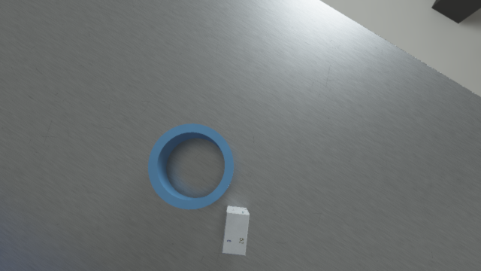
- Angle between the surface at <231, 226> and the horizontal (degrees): 0 degrees
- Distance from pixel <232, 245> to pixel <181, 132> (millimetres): 134 mm
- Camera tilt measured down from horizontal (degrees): 81 degrees
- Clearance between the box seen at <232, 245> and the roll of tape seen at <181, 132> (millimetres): 15 mm
